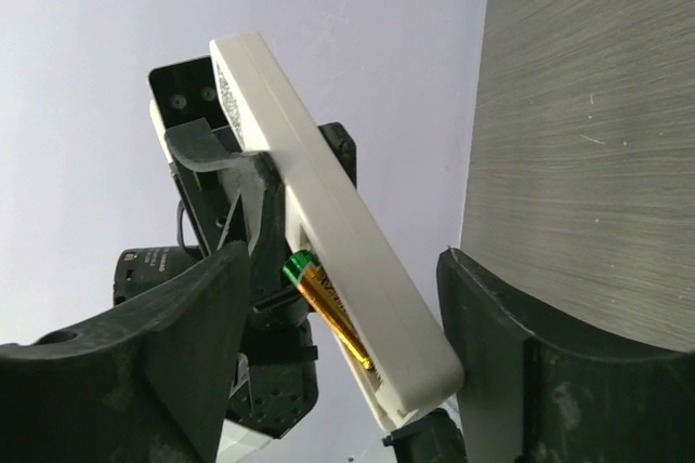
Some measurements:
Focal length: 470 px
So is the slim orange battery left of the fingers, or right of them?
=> Left, as far as I can tell.
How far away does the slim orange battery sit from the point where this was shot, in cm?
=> It's 14.4 cm away.
